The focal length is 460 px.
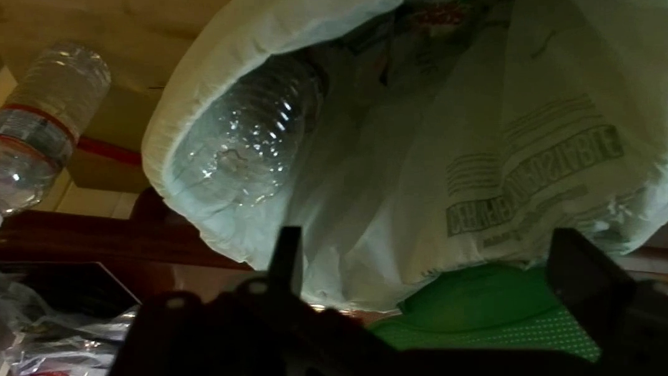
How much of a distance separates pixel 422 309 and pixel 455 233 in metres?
0.062

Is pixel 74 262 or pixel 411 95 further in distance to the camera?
pixel 74 262

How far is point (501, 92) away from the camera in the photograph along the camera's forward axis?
0.928 ft

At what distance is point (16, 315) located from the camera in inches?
17.90

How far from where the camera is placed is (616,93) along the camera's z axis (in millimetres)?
211

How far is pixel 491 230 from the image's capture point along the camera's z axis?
270 mm

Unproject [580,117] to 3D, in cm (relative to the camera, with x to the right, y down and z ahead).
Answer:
(12.5, -3.6, 23.1)

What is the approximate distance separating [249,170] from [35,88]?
258 millimetres

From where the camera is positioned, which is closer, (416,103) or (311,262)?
(311,262)

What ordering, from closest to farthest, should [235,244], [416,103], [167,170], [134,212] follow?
[167,170]
[235,244]
[416,103]
[134,212]

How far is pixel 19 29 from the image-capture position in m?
0.435

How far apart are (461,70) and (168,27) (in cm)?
27.5

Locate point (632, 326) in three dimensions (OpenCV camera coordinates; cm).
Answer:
(6.0, 2.8, 9.2)

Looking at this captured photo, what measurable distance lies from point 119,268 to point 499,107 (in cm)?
39.3

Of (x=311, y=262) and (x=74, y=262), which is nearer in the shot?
(x=311, y=262)

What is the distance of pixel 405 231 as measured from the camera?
291 millimetres

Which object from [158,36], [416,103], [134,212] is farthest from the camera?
[134,212]

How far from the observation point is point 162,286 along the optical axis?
19.53 inches

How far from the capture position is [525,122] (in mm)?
258

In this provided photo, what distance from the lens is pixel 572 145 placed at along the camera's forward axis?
23.2 centimetres

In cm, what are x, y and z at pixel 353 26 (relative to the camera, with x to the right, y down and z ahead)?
(0.8, -6.4, 18.3)

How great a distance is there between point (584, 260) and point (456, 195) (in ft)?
0.484

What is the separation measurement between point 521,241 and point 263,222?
0.161 metres
